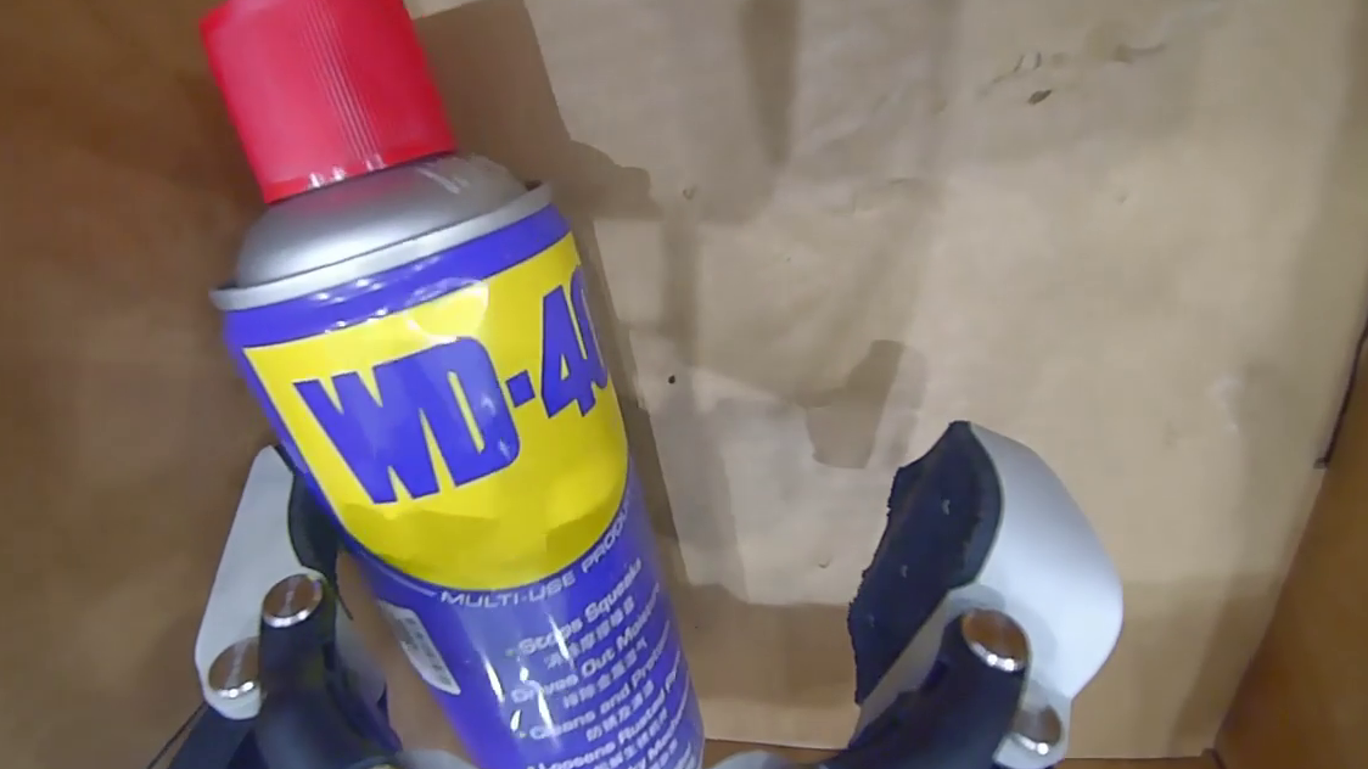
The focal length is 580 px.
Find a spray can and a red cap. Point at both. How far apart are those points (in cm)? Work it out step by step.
Spray can: at (407, 301), depth ≈ 8.6 cm
Red cap: at (320, 68), depth ≈ 8.7 cm
Gap in the image plane ≈ 3.9 cm
Depth gap = 8.7 − 8.6 = 0.1 cm
Distance = √(gap in the image plane² + depth gap²) = √(3.9² + 0.1²) = 3.9 cm
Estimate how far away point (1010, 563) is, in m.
0.076
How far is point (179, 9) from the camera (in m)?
0.105
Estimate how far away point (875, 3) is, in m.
0.096
